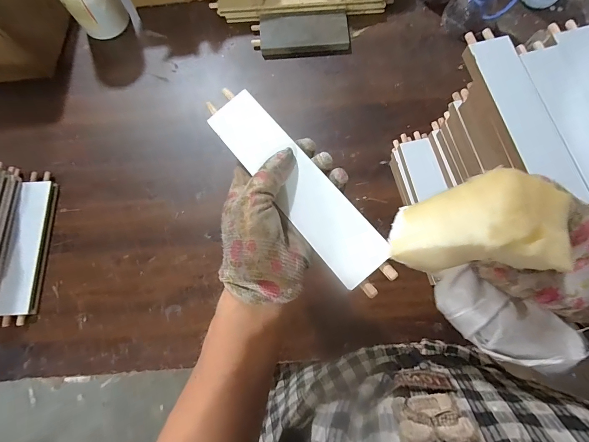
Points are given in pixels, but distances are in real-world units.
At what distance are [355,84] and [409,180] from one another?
20.1cm

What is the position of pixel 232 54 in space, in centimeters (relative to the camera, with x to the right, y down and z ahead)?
(-10.8, -29.2, 55.3)

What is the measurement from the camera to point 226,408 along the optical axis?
24.5 cm

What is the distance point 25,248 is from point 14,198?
0.252 ft

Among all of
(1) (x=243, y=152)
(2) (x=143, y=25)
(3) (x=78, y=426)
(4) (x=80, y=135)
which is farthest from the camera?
(3) (x=78, y=426)

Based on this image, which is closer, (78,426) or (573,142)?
(573,142)

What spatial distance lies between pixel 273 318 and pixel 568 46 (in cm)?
40.2

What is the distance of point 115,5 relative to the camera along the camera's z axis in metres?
0.545

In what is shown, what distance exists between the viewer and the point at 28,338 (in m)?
0.456

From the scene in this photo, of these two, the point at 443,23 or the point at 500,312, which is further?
the point at 443,23

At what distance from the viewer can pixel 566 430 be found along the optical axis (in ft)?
0.623

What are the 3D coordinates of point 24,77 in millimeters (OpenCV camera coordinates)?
(-457, -244, 550)

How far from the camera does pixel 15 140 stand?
0.547 meters

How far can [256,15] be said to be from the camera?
0.547m

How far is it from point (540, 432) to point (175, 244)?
17.69 inches

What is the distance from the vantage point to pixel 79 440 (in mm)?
1172

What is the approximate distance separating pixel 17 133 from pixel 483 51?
705 mm

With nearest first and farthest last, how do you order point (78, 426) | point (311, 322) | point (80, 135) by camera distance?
1. point (311, 322)
2. point (80, 135)
3. point (78, 426)

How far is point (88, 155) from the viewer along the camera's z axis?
0.511 metres

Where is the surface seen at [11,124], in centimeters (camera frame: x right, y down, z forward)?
(-47.6, -16.4, 55.2)

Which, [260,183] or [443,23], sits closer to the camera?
[260,183]

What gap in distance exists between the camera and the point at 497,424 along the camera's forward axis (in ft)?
0.643

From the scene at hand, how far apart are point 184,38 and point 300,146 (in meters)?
0.444
